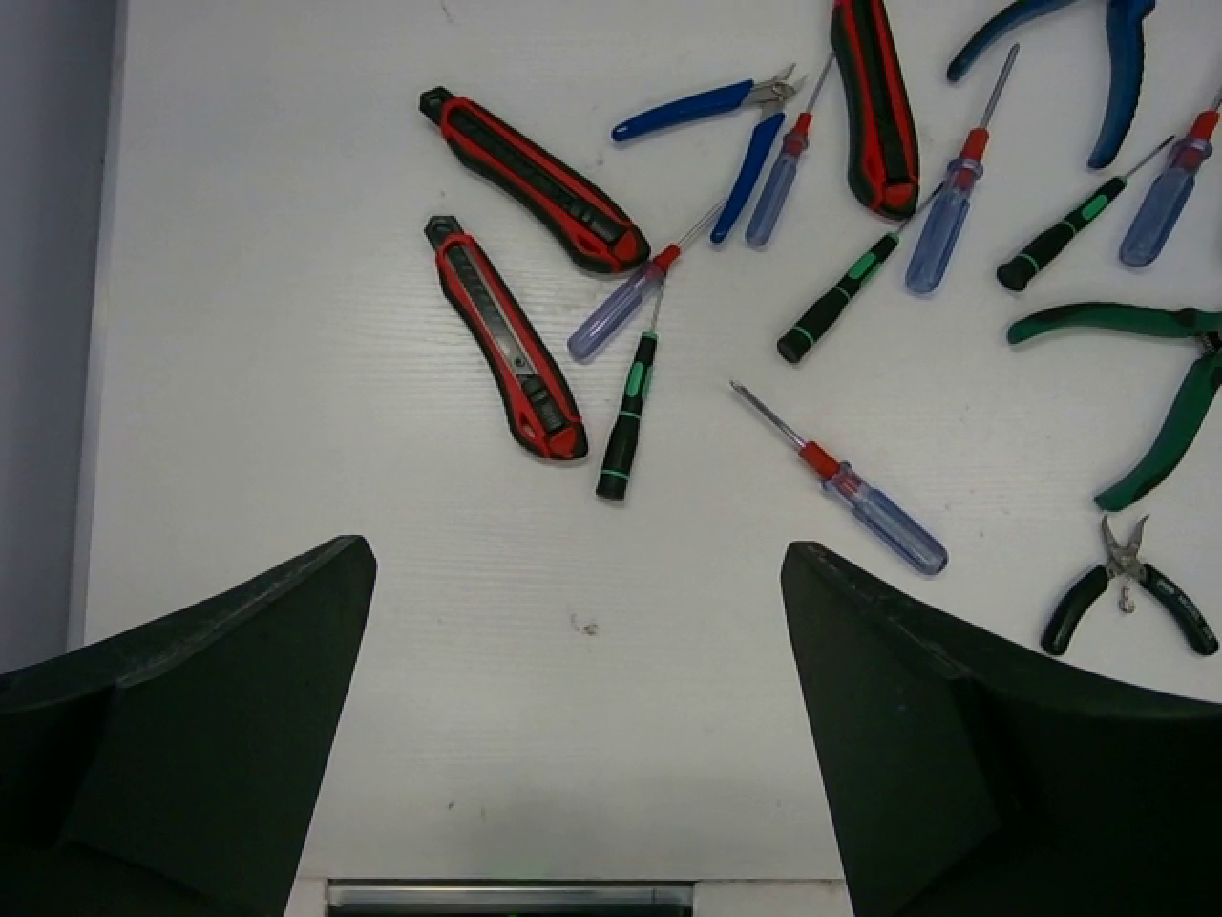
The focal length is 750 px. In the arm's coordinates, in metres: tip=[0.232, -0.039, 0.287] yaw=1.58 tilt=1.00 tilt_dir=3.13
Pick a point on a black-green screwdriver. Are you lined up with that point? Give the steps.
Black-green screwdriver: at (621, 444)
Going straight down, the gripper lands at: (576, 556)
Offset right in the image ≈ 0.025 m
Offset up in the image ≈ 0.062 m
Image right, in the arm's axes = (cos(yaw), sin(yaw)) = (cos(1.58), sin(1.58)) = (-0.009, 1.000)
Image up, in the arm's axes = (-sin(yaw), cos(yaw)) = (-1.000, -0.009)
Move = offset right × image right + offset up × image up = 0.025 × (-0.009, 1.000) + 0.062 × (-1.000, -0.009) = (-0.062, 0.024) m
Goal = tip + move = (0.232, -0.039) + (-0.062, 0.024) = (0.170, -0.015) m
Length of the move = √((-0.062)² + 0.024²) = 0.066 m
Lined up (within 0.02 m)? 0.066 ≥ 0.02, so no
